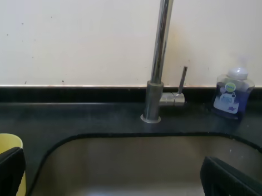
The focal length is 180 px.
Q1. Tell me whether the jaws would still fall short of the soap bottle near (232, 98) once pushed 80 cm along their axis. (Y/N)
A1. N

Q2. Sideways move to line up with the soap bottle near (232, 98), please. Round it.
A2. 29 cm to the right

